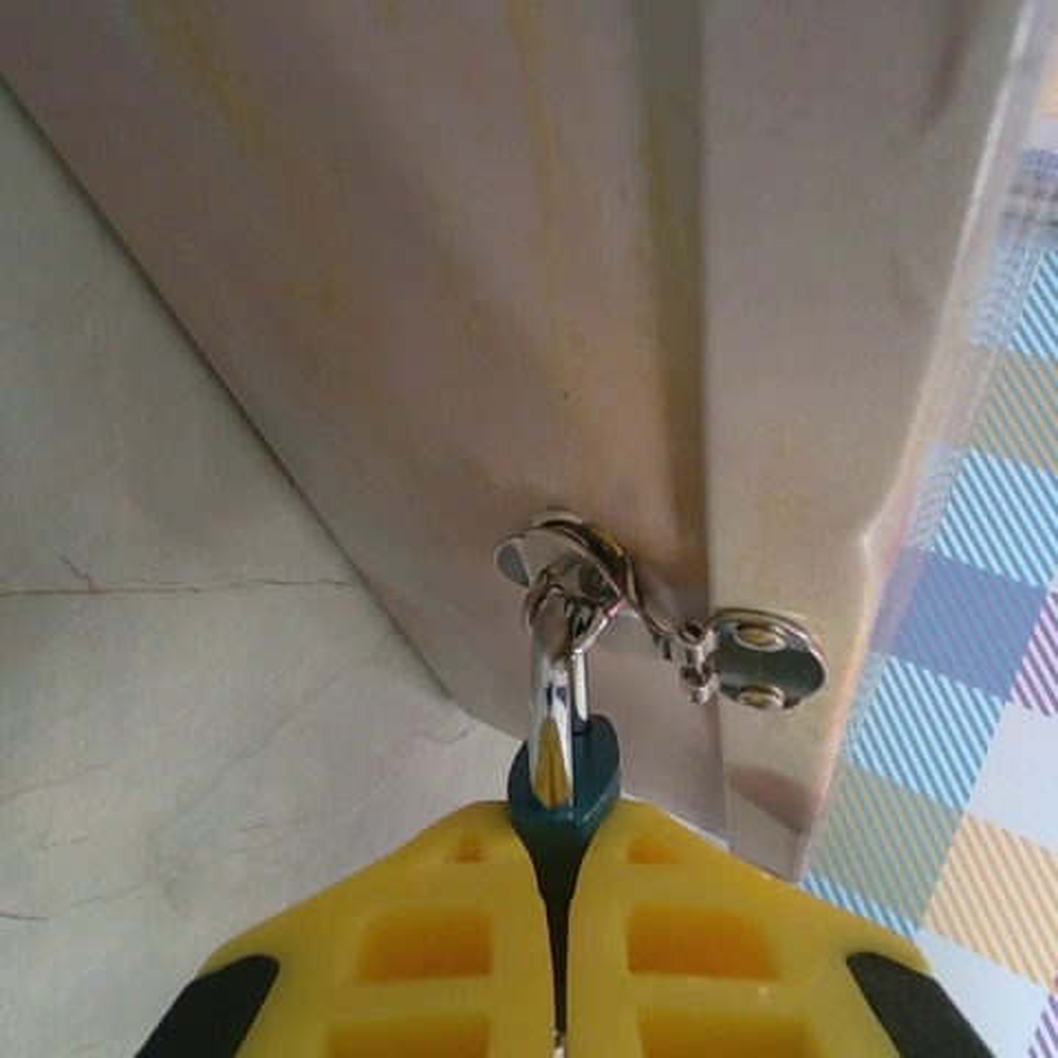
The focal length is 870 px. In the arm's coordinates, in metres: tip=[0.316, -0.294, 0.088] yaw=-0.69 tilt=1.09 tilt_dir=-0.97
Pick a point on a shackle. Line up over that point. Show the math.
Shackle: pixel (552, 662)
Spot straight below the gripper: (124, 640)
Gap right in the image ≈ 0.007 m
Gap up in the image ≈ 0.023 m (measured in the arm's xy plane; from this camera angle, the point appears below the landing spot)
Image right, in the arm's axes = (cos(yaw), sin(yaw)) = (cos(-0.69), sin(-0.69)) = (0.771, -0.637)
Image up, in the arm's axes = (-sin(yaw), cos(yaw)) = (0.637, 0.771)
Move = gap right · image right + gap up · image up = 0.007 · (0.771, -0.637) + 0.023 · (0.637, 0.771) = (0.020, 0.013) m
New position = tip + move = (0.316, -0.294) + (0.020, 0.013) = (0.336, -0.281) m
Distance to move = √(0.020² + 0.013²) = 0.024 m
Lined up to begin with (within 0.02 m)? 0.024 ≥ 0.02, so no
